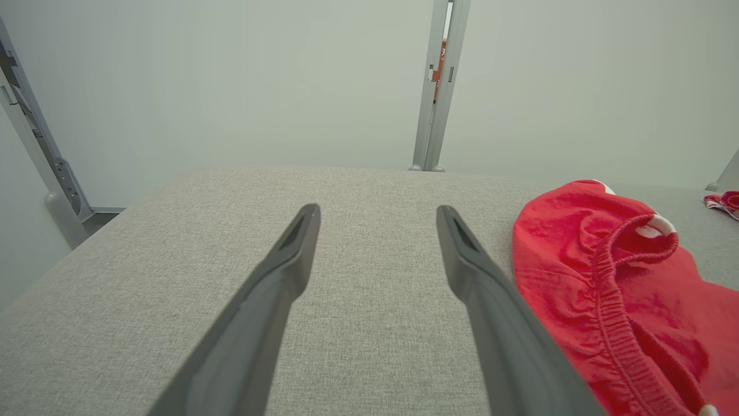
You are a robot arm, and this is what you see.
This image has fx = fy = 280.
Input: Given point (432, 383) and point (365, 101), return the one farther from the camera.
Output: Point (365, 101), I'd say.
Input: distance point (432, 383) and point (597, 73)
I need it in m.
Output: Just about 0.841 m.
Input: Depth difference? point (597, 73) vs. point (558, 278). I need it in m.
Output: Looks like 0.463 m.
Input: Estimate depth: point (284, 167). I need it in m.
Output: 0.450 m from the camera.
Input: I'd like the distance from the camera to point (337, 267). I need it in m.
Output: Close to 0.261 m.
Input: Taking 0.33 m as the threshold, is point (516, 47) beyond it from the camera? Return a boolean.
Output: True
